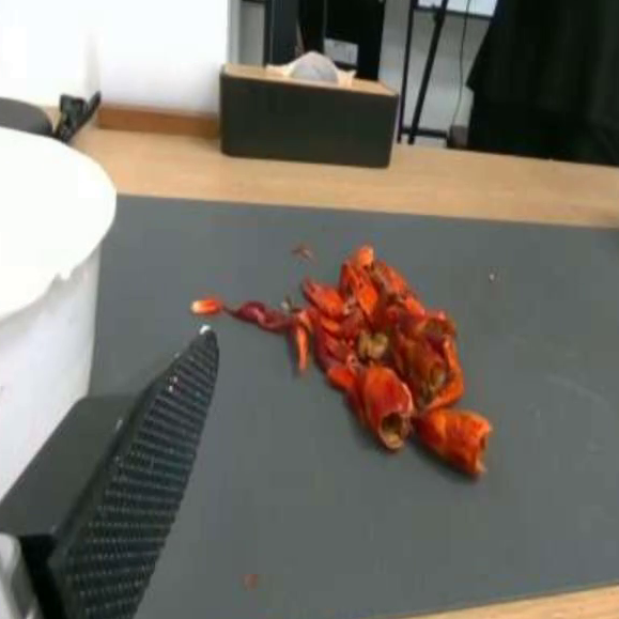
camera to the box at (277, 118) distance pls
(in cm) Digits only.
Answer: 66.0
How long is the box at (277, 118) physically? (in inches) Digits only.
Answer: 8.9
